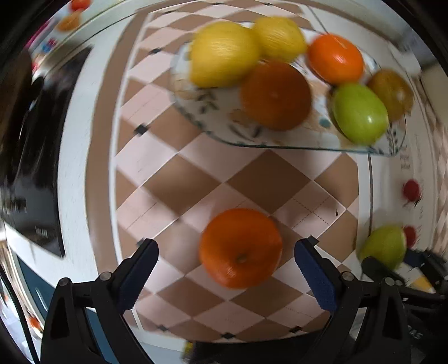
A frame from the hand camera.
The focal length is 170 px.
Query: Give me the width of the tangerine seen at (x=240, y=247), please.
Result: Looks like 5.9 cm.
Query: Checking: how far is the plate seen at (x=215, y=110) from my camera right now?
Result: It's about 14.2 cm away.
